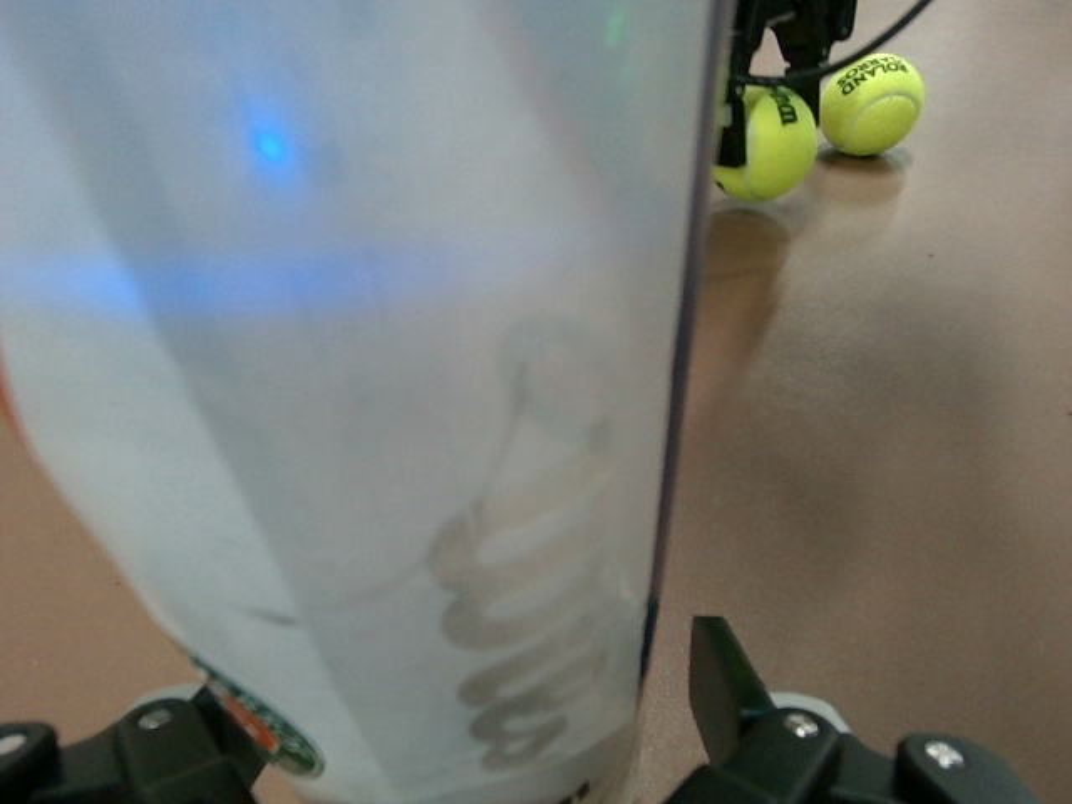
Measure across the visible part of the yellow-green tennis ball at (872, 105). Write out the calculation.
Real size ≈ 6.2 cm
Edges: (850, 65), (894, 144)
Size in pixels = sqrt((894 - 850)^2 + (144 - 65)^2) = 90 px
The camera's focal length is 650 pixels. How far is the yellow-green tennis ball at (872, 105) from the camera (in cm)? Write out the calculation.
Depth = focal length * real size / size in pixels = 650 * 6.2 / 90 = 44.8 cm
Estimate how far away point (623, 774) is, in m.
0.138
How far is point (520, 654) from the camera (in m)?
0.100
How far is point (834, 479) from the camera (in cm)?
24.7
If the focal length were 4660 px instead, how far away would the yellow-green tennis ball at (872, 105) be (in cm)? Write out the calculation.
Depth = focal length * real size / size in pixels = 4660 * 6.2 / 90 = 321.0 cm
